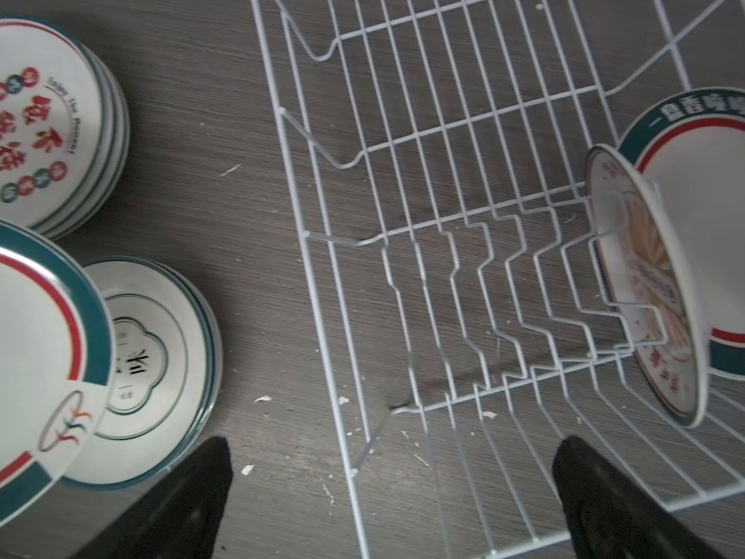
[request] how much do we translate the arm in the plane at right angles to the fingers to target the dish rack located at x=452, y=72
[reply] I'd say 2.0 in to the right and 3.6 in up.
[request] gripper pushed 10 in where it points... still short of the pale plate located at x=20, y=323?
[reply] nope
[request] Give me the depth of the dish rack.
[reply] 13.5 in.
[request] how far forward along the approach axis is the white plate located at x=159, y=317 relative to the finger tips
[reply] 7.3 in in the pointing direction.
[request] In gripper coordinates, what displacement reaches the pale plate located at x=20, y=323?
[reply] In gripper coordinates, the offset from the fingertips to the pale plate located at x=20, y=323 is 9.6 in to the left, 1.7 in down and 4.4 in forward.
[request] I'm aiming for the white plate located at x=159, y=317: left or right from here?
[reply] Left, as far as I can tell.
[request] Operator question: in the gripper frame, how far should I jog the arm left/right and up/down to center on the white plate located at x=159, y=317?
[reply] The in-plane displacement from the gripper axis to the white plate located at x=159, y=317 amounts to 8.5 in to the left and 3.6 in down.
